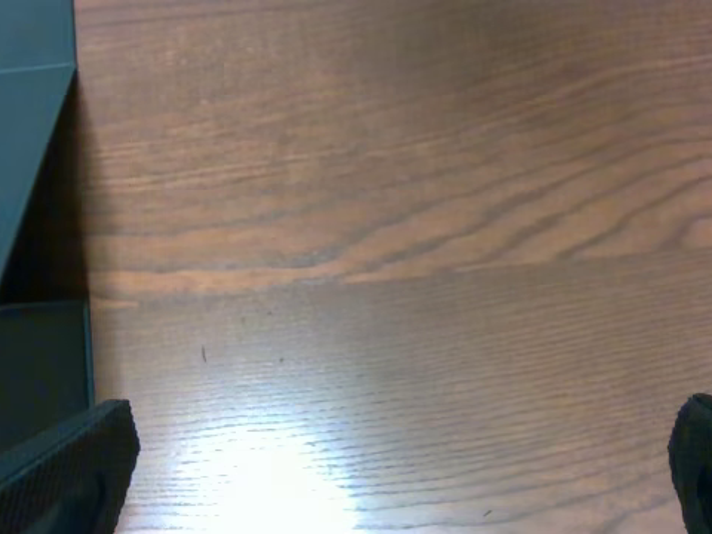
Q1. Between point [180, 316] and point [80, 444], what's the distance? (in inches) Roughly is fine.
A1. 10 in

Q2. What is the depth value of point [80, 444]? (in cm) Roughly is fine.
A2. 8 cm

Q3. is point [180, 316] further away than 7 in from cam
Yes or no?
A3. yes

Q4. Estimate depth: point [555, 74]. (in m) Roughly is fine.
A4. 0.31 m

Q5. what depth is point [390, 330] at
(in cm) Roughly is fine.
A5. 32 cm

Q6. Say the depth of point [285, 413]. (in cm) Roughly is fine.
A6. 32 cm

